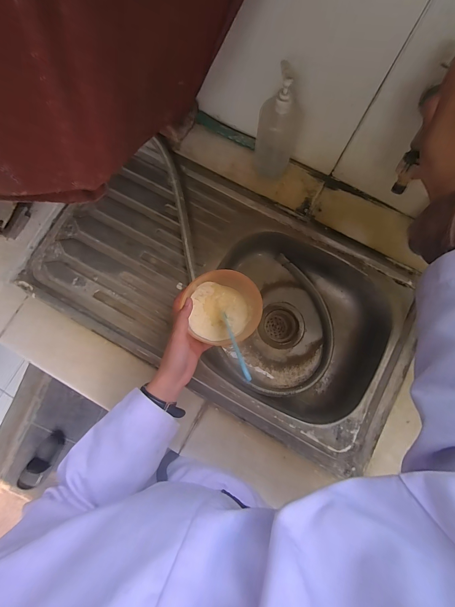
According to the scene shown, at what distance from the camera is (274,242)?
0.618 meters

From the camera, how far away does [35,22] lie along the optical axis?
0.164m

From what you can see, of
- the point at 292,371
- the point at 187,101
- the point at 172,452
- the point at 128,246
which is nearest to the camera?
the point at 187,101

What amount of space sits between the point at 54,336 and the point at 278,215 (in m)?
0.494

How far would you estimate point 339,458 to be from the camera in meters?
0.463

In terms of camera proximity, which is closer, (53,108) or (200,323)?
(53,108)

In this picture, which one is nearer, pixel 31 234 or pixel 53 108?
pixel 53 108

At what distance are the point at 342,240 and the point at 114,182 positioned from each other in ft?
1.575

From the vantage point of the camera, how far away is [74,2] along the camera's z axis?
0.541 feet

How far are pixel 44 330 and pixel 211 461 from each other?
0.389m

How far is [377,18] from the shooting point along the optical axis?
33.9 cm

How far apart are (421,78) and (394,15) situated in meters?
0.079

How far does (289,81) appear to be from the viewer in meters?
0.382

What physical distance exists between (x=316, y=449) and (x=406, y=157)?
0.463 meters

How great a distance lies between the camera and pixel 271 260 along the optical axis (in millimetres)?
630

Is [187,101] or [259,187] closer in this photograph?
[187,101]

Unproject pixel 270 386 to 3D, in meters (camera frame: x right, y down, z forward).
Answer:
(0.095, 0.183, 0.590)

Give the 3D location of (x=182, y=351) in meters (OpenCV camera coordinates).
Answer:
(-0.064, 0.069, 0.384)

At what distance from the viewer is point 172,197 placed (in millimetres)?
554

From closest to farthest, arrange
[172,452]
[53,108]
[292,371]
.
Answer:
[53,108], [172,452], [292,371]

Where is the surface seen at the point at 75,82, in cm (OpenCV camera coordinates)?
(-11.0, -15.9, 19.3)

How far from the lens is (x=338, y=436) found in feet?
1.566

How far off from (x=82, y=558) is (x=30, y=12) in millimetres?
364
